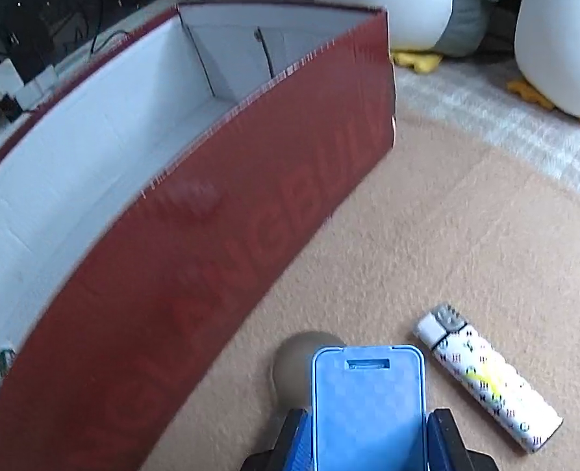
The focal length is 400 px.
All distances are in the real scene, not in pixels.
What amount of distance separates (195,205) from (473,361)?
0.444 feet

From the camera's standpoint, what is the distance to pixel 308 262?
22.4 centimetres

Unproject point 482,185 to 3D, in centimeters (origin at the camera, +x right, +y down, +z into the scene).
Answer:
(11.8, -3.5, 23.0)

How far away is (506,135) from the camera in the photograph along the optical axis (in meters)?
0.257

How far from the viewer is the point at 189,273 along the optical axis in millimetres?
162

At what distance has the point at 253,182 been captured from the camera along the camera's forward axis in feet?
0.565

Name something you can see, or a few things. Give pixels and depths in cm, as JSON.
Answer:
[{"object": "grey spoon", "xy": [299, 363], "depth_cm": 17.9}, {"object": "patterned lighter", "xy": [487, 379], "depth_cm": 15.2}, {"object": "blue phone stand", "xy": [370, 451], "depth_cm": 10.0}]

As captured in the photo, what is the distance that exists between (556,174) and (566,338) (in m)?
0.123

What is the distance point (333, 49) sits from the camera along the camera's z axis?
171mm

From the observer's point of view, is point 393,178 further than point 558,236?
Yes

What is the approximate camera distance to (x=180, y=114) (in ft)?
1.123

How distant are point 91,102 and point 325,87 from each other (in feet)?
0.629

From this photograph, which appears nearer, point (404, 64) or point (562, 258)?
point (562, 258)

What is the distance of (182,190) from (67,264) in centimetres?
19.5

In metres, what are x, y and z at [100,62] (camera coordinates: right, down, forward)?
(-0.146, -0.134, 0.258)

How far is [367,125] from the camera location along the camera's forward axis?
227mm

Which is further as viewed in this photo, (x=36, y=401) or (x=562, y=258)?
(x=562, y=258)

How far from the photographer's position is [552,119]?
261mm
